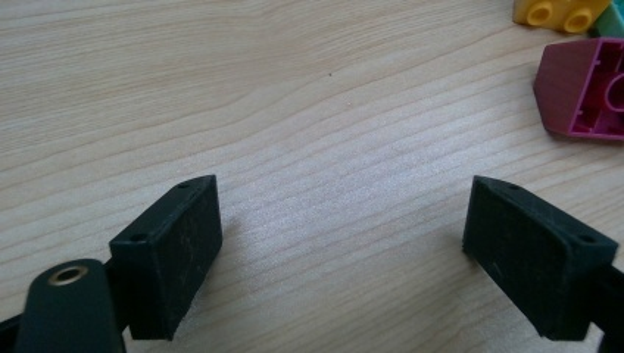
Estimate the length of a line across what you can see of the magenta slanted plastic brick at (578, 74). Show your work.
True size ≈ 3.3 cm
Endpoints: (578, 41), (578, 137)
Size in the image = 137 − 41 = 96 px
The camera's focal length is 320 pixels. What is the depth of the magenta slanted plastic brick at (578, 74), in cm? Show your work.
Depth = focal length × true size / size in the image = 320 × 3.3 / 96 = 11.0 cm
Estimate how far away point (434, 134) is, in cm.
12.2
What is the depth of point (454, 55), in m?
0.14
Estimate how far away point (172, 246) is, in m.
0.07
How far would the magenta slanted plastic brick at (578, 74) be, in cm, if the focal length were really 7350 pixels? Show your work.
Depth = focal length × true size / size in the image = 7350 × 3.3 / 96 = 252.7 cm
